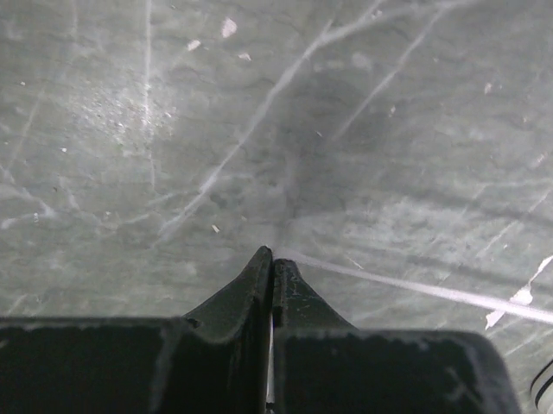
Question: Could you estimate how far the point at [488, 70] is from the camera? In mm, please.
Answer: around 138 millimeters

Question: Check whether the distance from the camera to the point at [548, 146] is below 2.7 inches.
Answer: no

